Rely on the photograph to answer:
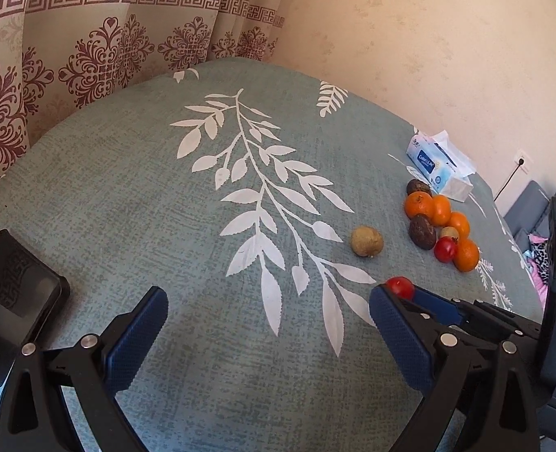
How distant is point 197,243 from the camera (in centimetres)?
16.4

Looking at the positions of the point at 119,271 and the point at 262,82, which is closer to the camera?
the point at 119,271

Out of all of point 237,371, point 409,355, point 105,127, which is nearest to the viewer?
point 409,355

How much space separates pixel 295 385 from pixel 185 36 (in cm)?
57.1

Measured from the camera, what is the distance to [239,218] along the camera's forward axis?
0.632 feet

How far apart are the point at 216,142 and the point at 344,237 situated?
0.158 m

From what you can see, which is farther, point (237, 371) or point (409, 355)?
point (237, 371)

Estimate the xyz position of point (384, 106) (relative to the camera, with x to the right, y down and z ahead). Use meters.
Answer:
(0.506, -0.553, 1.009)

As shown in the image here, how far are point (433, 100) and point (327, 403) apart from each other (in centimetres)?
128.2

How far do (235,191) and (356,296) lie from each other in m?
0.129

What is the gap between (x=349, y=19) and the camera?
0.777 meters

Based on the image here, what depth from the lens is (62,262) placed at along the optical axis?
110 millimetres

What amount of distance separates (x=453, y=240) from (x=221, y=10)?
2.053 feet

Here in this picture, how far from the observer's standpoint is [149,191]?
0.575 ft

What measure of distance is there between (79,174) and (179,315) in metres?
0.139

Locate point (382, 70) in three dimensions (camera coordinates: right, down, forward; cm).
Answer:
(47.8, -69.1, 90.1)

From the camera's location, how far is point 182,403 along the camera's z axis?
3.68 inches

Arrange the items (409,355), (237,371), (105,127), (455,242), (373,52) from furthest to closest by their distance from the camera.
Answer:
(373,52) → (455,242) → (105,127) → (237,371) → (409,355)

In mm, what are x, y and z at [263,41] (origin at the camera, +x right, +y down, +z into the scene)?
(-39, -567, 623)

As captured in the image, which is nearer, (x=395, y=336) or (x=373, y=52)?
(x=395, y=336)

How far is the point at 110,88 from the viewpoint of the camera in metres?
0.244

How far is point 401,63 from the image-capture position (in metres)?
0.855

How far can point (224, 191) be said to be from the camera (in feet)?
0.678
